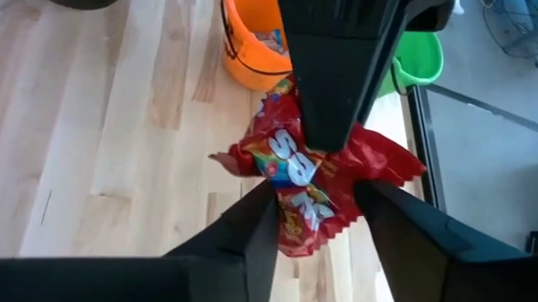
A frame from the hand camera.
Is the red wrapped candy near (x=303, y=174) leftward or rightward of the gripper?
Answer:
Left.
